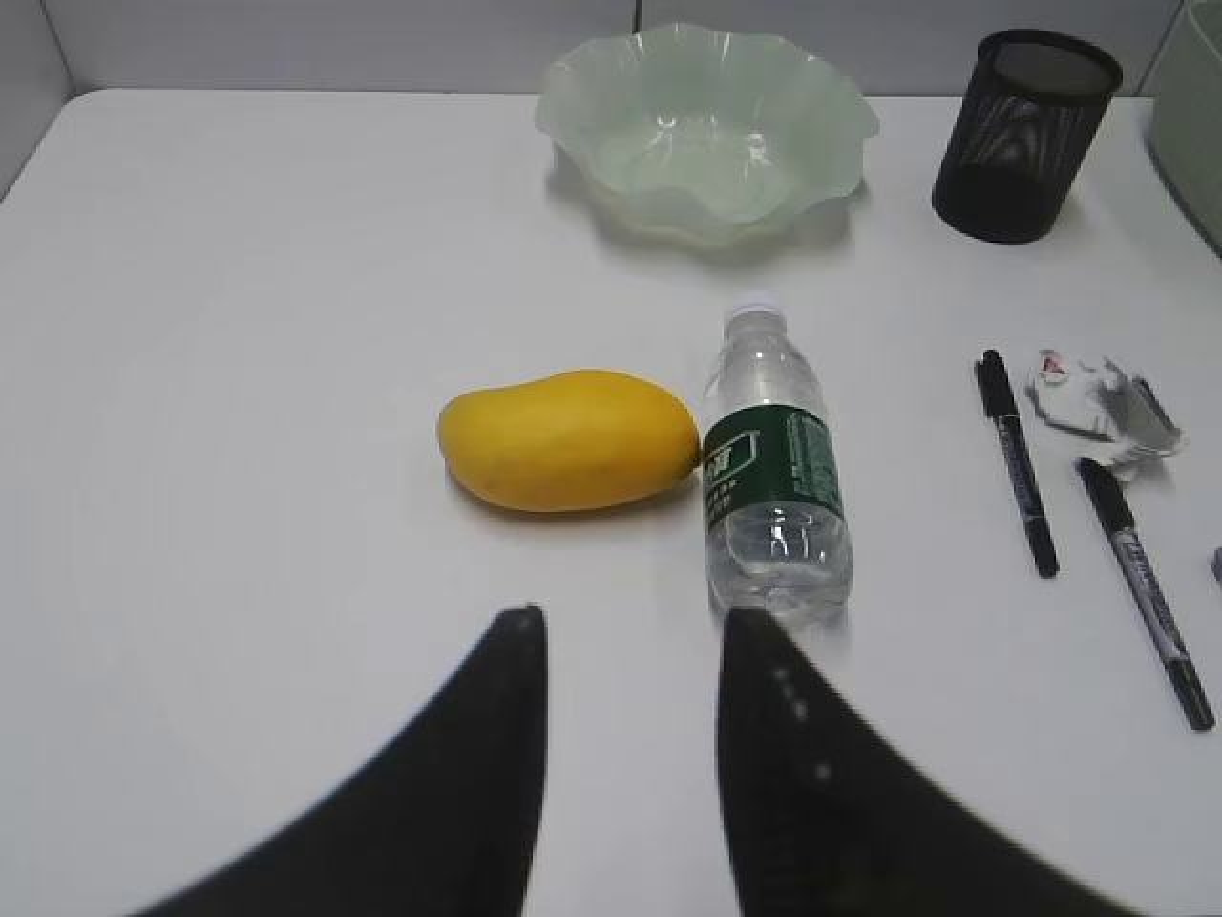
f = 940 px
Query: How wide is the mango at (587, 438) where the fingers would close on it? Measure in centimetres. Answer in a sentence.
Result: The real-world width of the mango at (587, 438) is close to 6.3 cm.
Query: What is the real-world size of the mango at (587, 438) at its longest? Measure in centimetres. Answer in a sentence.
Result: The real-world length of the mango at (587, 438) comes to approximately 11.1 cm.
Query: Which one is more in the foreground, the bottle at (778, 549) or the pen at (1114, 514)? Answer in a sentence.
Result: Between the pen at (1114, 514) and the bottle at (778, 549), the nearer to the camera turns out to be the bottle.
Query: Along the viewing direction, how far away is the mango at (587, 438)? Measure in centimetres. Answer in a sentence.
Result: The mango at (587, 438) has a depth from the camera of 40.7 cm.
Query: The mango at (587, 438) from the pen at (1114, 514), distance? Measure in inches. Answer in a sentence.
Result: The direct distance between the mango at (587, 438) and the pen at (1114, 514) works out to 10.0 in.
